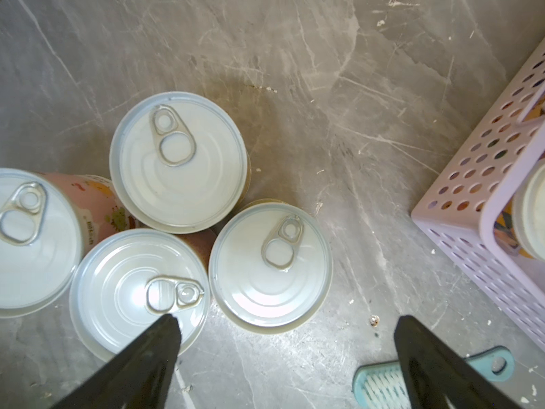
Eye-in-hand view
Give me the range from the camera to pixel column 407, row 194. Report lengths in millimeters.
205 mm.
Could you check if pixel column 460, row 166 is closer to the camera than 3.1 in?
No.
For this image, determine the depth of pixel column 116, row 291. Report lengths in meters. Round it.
0.13 m.
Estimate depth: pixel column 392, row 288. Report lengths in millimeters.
209 mm.
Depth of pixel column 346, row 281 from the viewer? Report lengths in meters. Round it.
0.21 m.
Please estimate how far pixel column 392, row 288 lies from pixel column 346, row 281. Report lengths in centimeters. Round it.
4 cm.
